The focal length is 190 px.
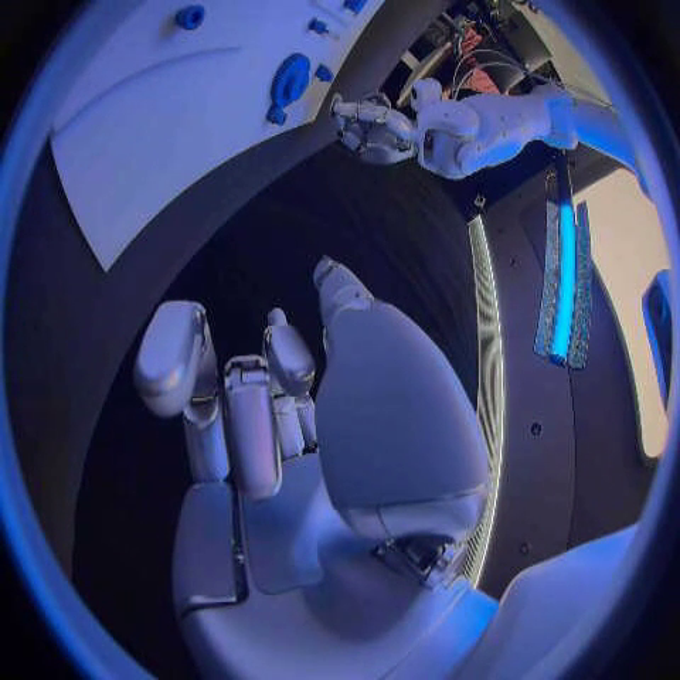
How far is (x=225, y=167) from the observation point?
185 millimetres

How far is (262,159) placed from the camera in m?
0.253

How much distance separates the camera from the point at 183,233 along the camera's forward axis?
18.6cm

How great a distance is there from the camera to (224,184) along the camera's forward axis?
0.207 metres

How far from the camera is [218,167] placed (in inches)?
6.79

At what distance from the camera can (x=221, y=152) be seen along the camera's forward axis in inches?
6.15

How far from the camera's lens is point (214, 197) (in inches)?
8.12

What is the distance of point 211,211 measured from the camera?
0.729 ft

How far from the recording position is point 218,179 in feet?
0.615
